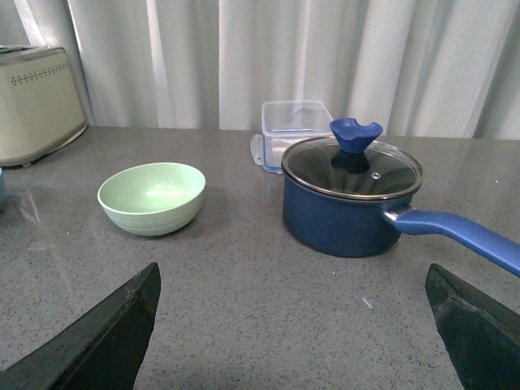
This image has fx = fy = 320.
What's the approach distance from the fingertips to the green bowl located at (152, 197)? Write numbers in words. three hundred thirty-four millimetres
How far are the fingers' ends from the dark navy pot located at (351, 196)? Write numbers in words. two hundred fifty-three millimetres
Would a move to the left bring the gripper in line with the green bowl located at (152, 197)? yep
